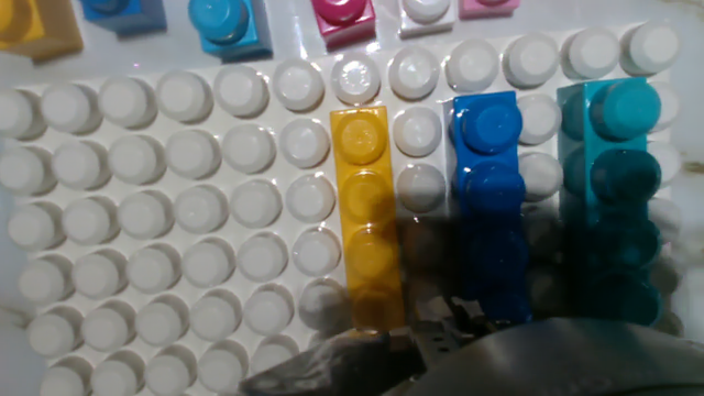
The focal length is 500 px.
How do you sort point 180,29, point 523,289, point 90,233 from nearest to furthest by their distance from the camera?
1. point 523,289
2. point 90,233
3. point 180,29

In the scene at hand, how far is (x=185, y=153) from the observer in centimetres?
27.5

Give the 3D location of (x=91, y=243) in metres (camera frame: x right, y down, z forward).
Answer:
(-0.152, 0.024, 0.284)

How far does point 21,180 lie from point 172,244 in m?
0.09

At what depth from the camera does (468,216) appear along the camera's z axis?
25.3cm

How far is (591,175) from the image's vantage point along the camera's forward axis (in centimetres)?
25.3

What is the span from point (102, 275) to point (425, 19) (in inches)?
9.12

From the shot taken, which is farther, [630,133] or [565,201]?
[565,201]

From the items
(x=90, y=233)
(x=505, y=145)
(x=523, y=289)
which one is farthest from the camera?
(x=90, y=233)

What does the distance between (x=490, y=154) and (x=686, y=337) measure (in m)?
0.19

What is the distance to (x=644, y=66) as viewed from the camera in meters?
0.27

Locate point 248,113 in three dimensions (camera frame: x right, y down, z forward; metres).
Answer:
(-0.062, -0.048, 0.276)

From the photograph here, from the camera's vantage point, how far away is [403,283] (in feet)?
0.95

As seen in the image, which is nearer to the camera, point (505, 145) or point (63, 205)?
point (505, 145)

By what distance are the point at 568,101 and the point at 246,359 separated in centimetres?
23.7

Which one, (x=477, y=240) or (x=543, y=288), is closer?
(x=477, y=240)

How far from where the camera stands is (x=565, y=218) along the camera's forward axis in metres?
0.28

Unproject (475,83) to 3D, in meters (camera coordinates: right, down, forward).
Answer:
(0.062, -0.063, 0.268)

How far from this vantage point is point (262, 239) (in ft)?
0.94

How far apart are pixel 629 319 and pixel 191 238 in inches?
9.49

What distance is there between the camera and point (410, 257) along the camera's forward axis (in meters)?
0.28

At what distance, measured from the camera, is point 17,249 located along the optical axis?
1.056 feet

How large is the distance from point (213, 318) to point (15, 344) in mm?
152
